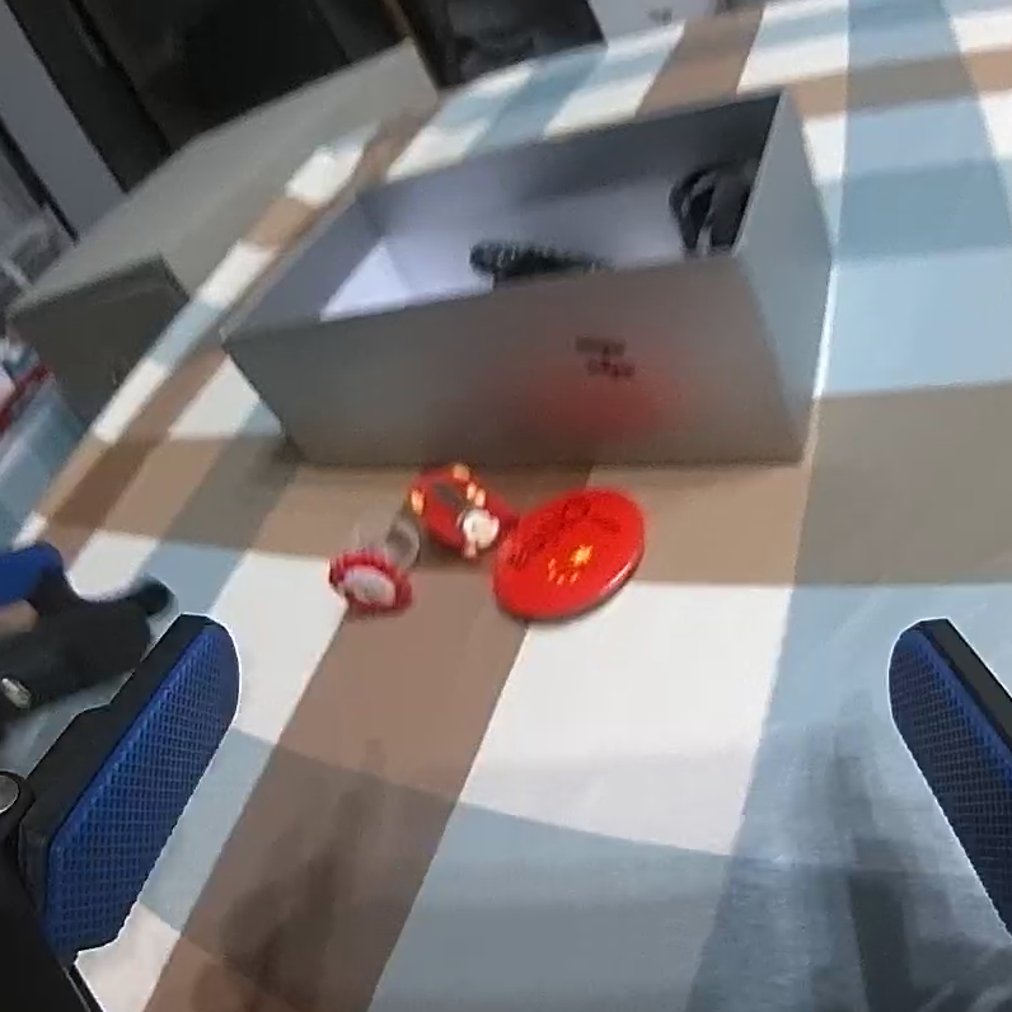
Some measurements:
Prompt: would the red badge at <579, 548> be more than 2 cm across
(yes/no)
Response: Yes

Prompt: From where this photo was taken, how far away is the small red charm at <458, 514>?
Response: 21.2 cm

